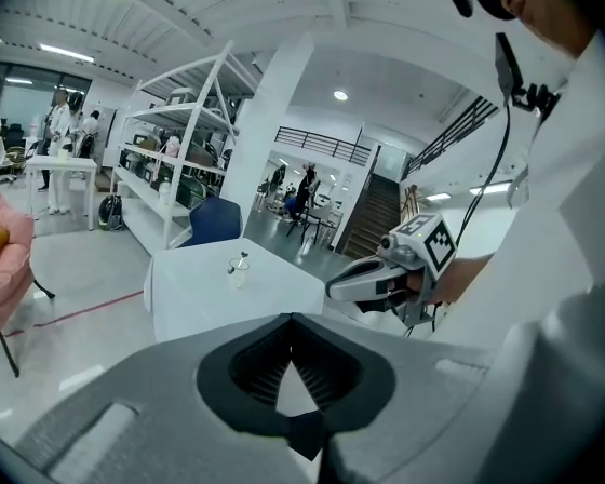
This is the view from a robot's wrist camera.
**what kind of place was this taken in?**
it's a large, bright indoor hall with white shelving, a staircase and a pale floor.

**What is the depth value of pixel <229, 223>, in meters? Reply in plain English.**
Close to 1.21m.

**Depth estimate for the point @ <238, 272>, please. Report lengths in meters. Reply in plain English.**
Depth: 0.58m.

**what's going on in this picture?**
a wide-angle view over a gripper's dark jaws shows a white-covered table with a small item on it, a second hand-held gripper with a black and white marker, and a big indoor space with shelves, stairs and people behind.

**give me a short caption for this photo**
gripper view of a bright indoor workspace

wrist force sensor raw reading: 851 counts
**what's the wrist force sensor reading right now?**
851 counts

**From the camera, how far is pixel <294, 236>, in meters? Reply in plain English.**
3.22m or so.

